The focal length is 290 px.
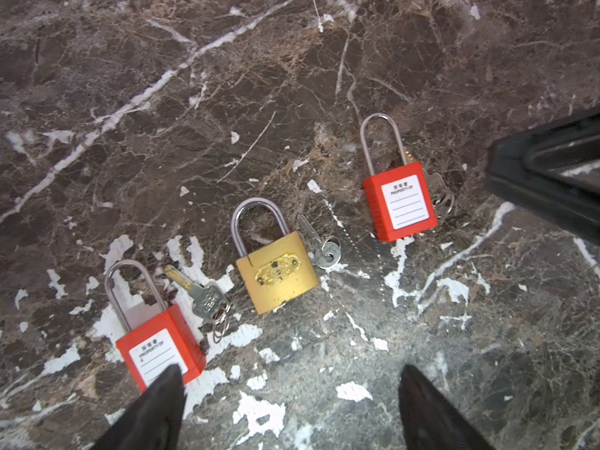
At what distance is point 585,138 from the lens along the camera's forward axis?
0.123 metres

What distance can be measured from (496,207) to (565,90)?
11.2 cm

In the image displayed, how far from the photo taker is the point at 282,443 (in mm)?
214

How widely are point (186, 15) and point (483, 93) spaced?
240mm

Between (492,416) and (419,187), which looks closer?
(419,187)

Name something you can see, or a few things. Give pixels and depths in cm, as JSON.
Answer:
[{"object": "red padlock", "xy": [160, 351], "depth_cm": 18.5}, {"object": "small key", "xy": [318, 240], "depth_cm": 21.8}, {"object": "brass padlock", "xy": [277, 271], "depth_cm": 19.9}]

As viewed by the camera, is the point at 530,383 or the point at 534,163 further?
the point at 530,383

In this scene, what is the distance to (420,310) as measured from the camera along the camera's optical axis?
22.9 centimetres

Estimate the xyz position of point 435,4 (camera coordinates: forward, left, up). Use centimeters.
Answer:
(23.4, -10.9, 16.7)

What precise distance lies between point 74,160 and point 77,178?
0.012 m

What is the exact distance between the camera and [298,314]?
0.217 meters

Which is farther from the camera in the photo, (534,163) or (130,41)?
(130,41)

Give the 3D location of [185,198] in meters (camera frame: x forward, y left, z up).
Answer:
(0.208, 0.084, 0.019)

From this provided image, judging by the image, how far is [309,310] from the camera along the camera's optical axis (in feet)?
0.716

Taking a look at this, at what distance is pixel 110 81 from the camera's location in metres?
0.203

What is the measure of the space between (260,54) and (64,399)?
0.881 feet

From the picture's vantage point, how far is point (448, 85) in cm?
23.5

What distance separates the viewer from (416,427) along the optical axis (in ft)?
0.280
